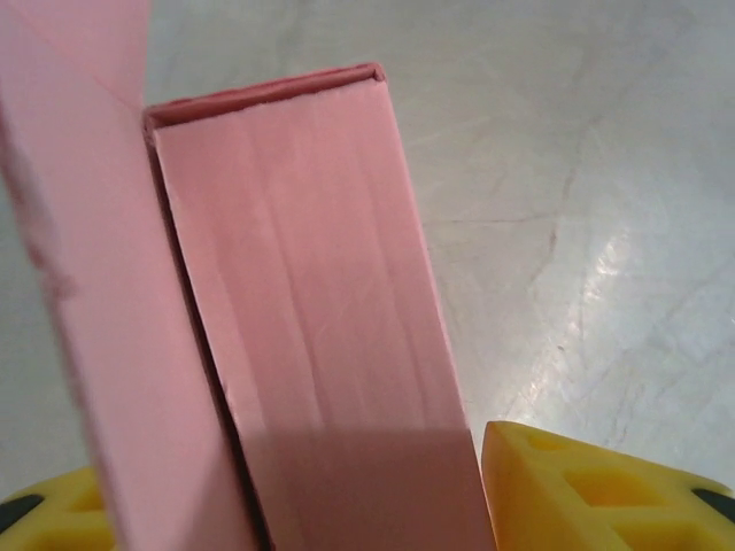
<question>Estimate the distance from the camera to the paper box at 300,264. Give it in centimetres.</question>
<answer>7.2 centimeters</answer>
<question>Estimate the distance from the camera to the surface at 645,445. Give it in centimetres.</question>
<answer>19.0 centimeters</answer>
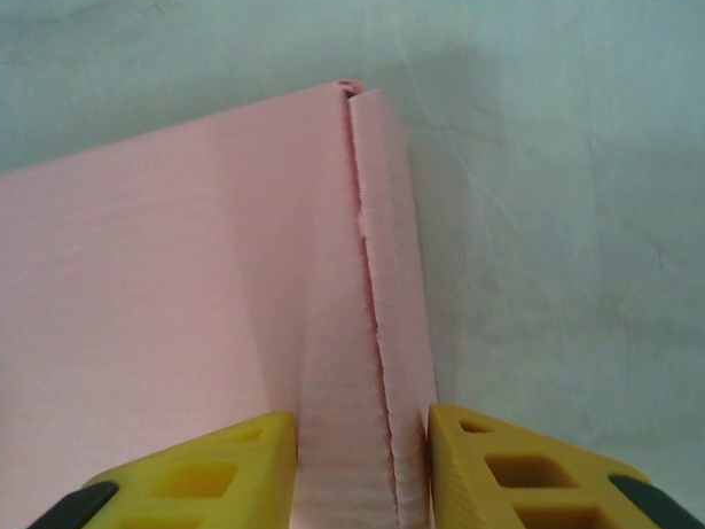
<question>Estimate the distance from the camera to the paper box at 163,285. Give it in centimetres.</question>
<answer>10.4 centimeters</answer>
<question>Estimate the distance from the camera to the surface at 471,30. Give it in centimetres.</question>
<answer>12.1 centimeters</answer>
